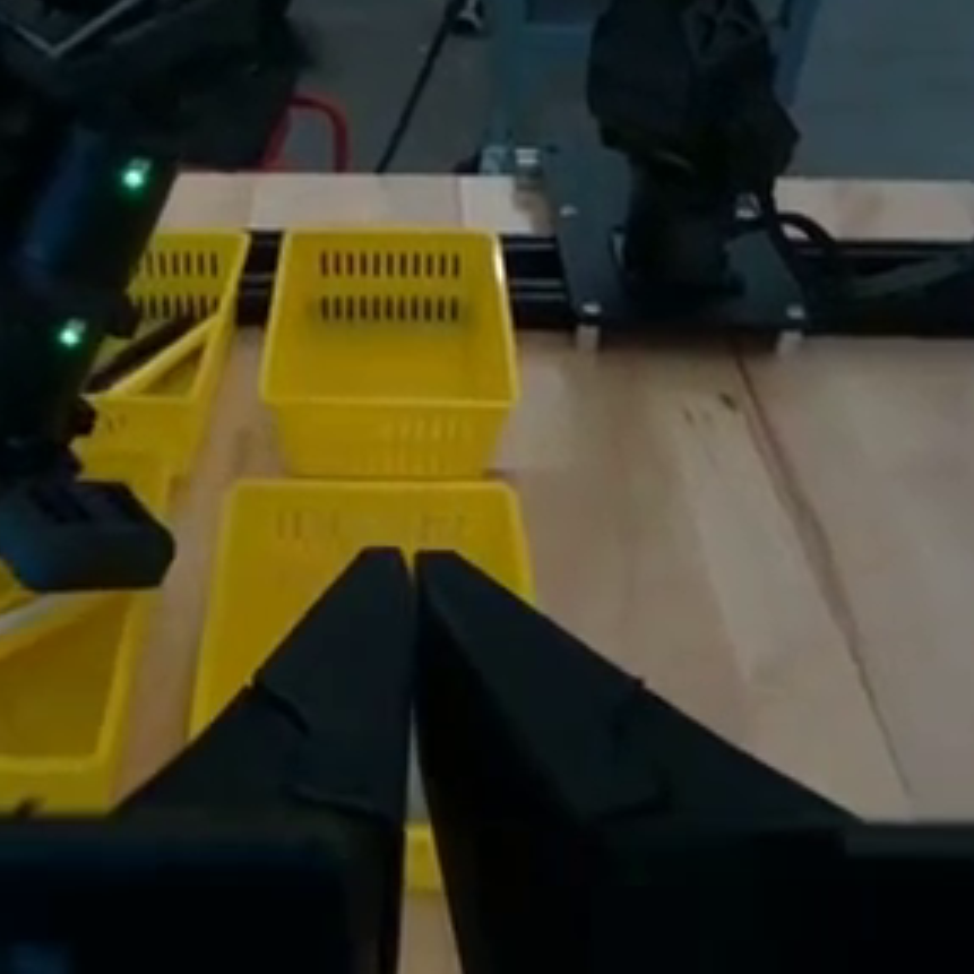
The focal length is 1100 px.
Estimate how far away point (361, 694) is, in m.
0.074
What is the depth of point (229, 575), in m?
0.397
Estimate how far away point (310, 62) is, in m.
2.946
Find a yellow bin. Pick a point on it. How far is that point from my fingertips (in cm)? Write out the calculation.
Where the fingertips would meet: pixel (428, 612), depth ~ 11.0 cm
Yellow bin: pixel (300, 524), depth ~ 43.1 cm
Forward = object depth - fingertip depth = 43.1 - 11.0 = 32.1 cm
Right of the fingertips ~ -2.0 cm
Down from the fingertips ~ 2.2 cm
Total distance = sqrt(forward**2 + right**2 + down**2) = sqrt(32.1**2 + (-2.0)**2 + 2.2**2) = 32.2 cm
